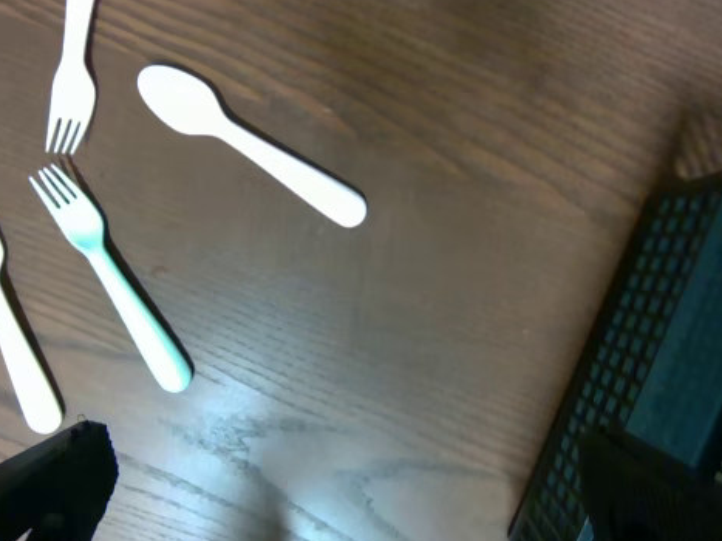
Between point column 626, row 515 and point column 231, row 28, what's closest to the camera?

Of point column 626, row 515 and point column 231, row 28, nearest the camera position is point column 626, row 515.

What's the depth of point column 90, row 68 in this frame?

Measured from the camera, point column 90, row 68 is 30.6 centimeters away.

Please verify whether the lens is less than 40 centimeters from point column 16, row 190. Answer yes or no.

Yes.

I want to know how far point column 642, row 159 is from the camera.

Point column 642, row 159 lies at roughly 33.4 centimeters from the camera.

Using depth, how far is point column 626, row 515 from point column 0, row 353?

The distance from point column 626, row 515 to point column 0, row 353 is 36.2 centimeters.

